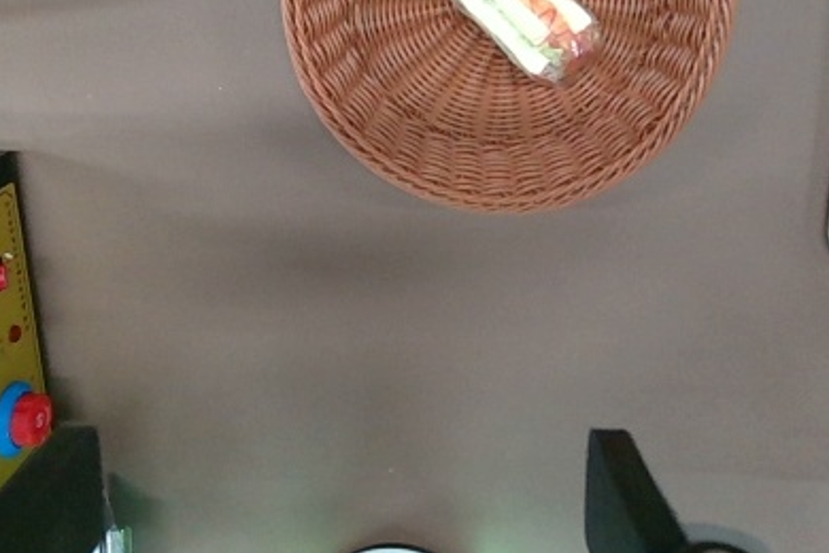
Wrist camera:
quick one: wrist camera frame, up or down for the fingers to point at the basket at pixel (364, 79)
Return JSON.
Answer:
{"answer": "up"}
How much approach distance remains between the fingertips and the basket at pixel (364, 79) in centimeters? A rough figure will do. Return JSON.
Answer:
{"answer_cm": 45}
